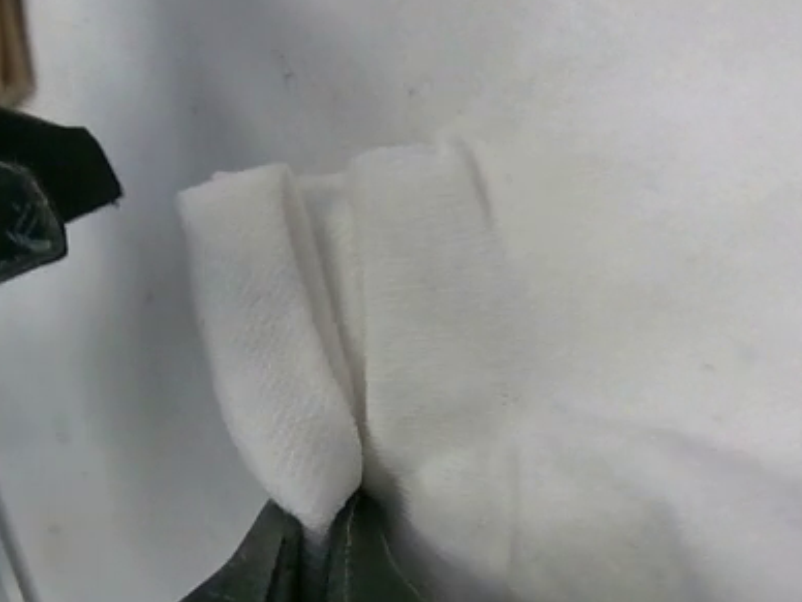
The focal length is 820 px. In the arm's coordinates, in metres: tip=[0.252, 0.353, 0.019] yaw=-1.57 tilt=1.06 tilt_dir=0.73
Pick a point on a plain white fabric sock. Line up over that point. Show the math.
Plain white fabric sock: pixel (660, 429)
Where the gripper would land: (361, 501)
Offset right in the picture: about 0.059 m
Offset up in the picture: about 0.023 m
Picture right, in the arm's axes = (cos(yaw), sin(yaw)) = (cos(-1.57), sin(-1.57)) = (0.001, -1.000)
Picture up, in the arm's axes = (-sin(yaw), cos(yaw)) = (1.000, 0.001)
Move = offset right * picture right + offset up * picture up = 0.059 * (0.001, -1.000) + 0.023 * (1.000, 0.001) = (0.023, -0.059) m
Target = tip + move = (0.252, 0.353) + (0.023, -0.059) = (0.275, 0.294) m
Length of the move = sqrt(0.023^2 + (-0.059)^2) = 0.063 m
Lined up before moving (within 0.02 m)? 0.063 >= 0.02, so no
